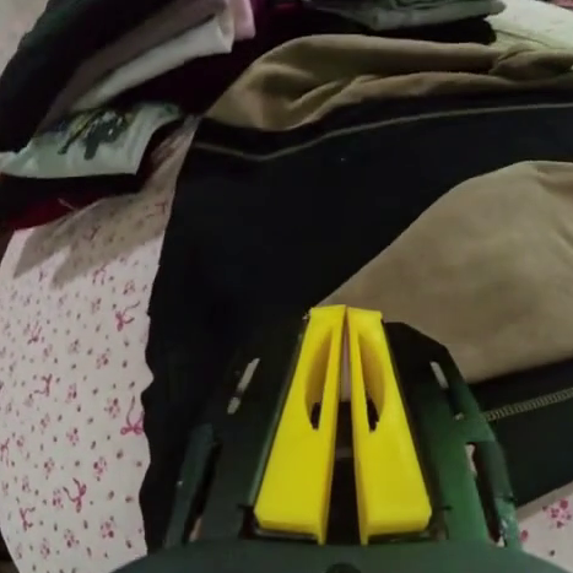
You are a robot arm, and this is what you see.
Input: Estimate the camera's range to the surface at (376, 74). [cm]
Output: 40.5 cm
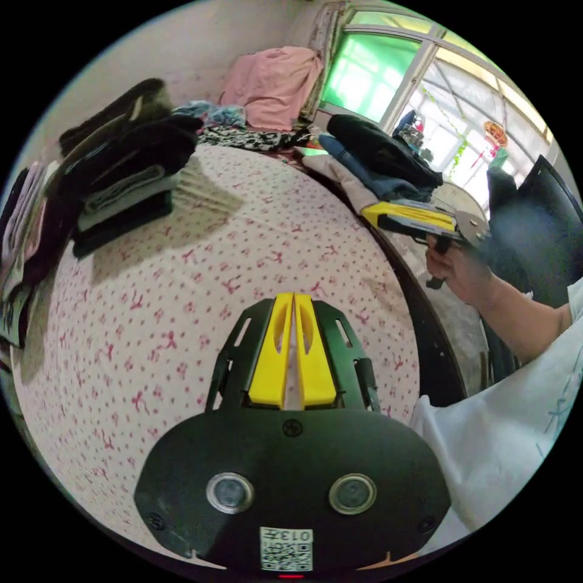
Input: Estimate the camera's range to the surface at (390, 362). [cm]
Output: 28.7 cm
